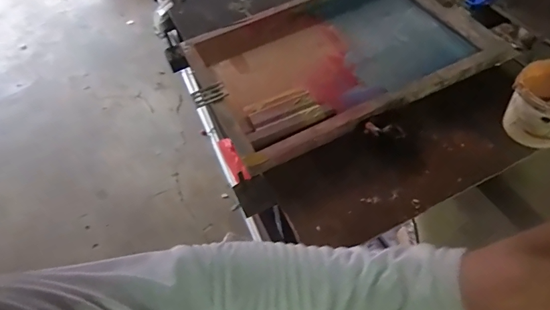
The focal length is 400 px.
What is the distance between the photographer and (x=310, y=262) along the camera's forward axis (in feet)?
1.187

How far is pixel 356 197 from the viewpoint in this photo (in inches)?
30.11

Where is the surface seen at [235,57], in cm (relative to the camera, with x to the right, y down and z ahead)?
(-10.6, -26.0, 104.6)

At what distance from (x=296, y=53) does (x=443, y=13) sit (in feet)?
1.294

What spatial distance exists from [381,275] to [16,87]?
279.2 centimetres

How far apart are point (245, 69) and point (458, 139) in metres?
0.528

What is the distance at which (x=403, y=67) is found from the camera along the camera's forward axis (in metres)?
0.927

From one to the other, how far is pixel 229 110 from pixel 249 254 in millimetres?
560

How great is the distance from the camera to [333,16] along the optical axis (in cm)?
110.5

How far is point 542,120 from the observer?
29.32 inches

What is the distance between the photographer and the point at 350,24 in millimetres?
1074

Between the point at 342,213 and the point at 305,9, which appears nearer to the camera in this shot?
the point at 342,213

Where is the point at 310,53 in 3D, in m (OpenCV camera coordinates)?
(0.091, -0.259, 1.015)

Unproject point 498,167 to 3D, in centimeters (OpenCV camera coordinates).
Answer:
(42.8, 2.2, 78.1)

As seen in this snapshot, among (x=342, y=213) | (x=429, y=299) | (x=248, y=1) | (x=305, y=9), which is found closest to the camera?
(x=429, y=299)

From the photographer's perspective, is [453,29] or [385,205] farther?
[453,29]

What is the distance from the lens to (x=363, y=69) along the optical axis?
0.972 meters

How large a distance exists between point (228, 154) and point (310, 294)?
1283 mm

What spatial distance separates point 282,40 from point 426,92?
39.8cm

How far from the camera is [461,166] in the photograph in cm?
78.3

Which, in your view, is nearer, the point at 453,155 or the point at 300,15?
the point at 453,155

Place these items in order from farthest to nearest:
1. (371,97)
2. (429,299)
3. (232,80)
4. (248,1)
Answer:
(248,1) → (232,80) → (371,97) → (429,299)

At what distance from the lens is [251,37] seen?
3.449 ft
